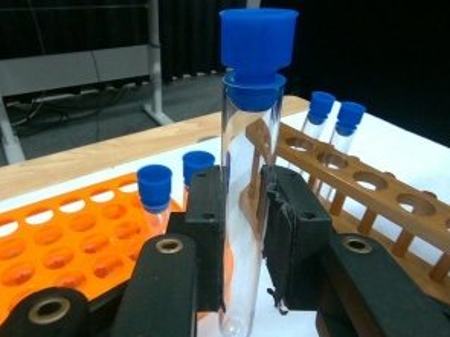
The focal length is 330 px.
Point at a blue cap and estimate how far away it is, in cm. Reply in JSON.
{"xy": [154, 174], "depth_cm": 15.3}
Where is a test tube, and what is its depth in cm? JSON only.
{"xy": [258, 29], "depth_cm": 5.5}
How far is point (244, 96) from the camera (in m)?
0.063
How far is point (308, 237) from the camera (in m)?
0.074
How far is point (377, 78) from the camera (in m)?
1.072
